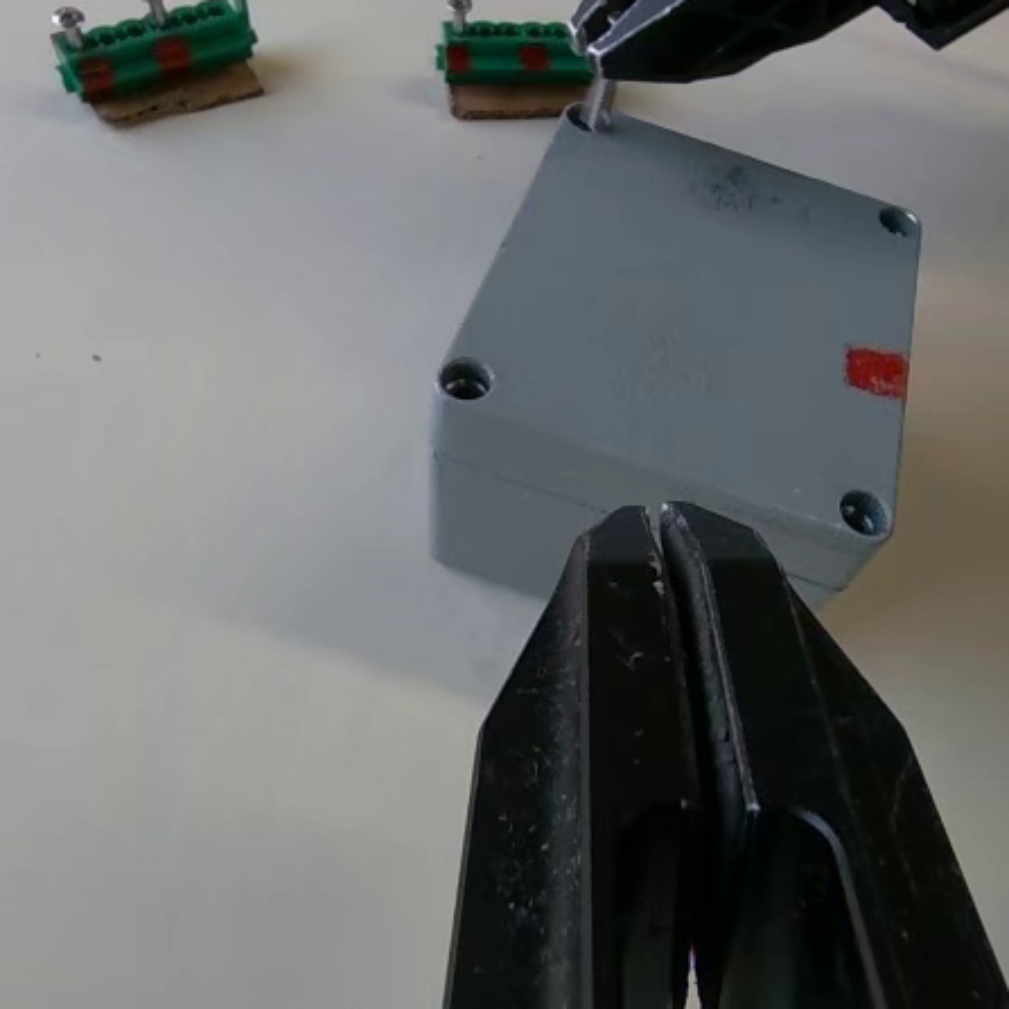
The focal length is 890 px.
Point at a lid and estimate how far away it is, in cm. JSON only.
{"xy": [696, 301], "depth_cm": 14.9}
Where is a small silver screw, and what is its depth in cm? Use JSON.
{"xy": [594, 107], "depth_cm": 16.5}
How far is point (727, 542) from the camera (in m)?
0.081
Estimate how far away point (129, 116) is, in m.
0.222
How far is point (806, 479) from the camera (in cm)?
13.5
